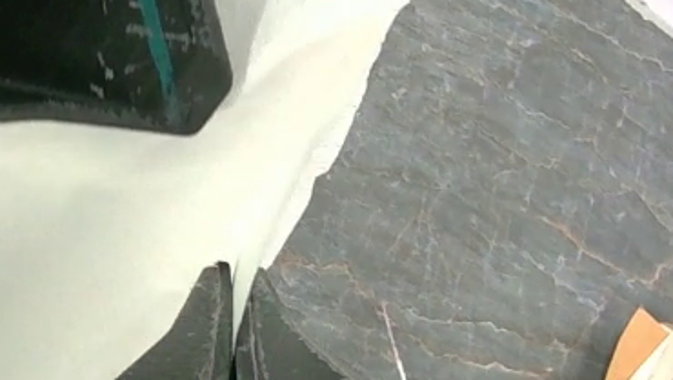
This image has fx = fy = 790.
depth reading for the point at (381, 248): 17.5 in
the point at (544, 31) depth (from camera): 21.0 in
distance between the point at (497, 4) and the point at (521, 206): 5.5 in
which nearer the point at (635, 231) vs the point at (130, 68): The point at (130, 68)
the point at (542, 11) z distance from camera: 21.2 in
3D dist the point at (544, 31) to the point at (542, 11): 0.6 in
viewer distance to the point at (521, 206): 19.0 in
